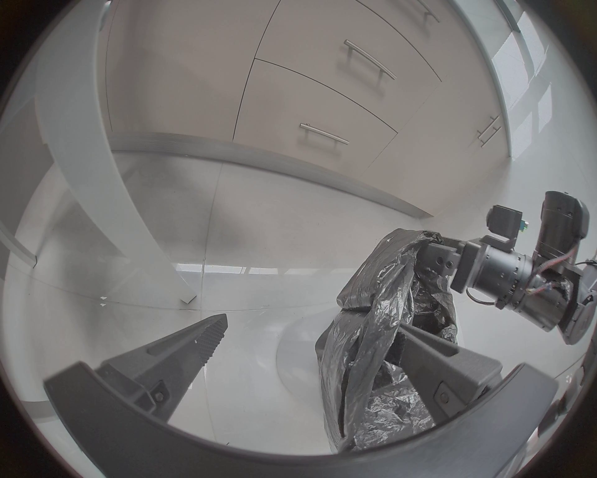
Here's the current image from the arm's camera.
Depth reading at the point at column 283, row 97?
A. 0.304 metres B. 0.470 metres
Answer:
A
Depth reading at the point at column 238, row 288?
A. 0.322 metres B. 0.590 metres
Answer:
A
Depth reading at the point at column 306, row 114?
A. 0.916 metres B. 0.213 metres C. 0.346 metres D. 0.563 metres
Answer:
C
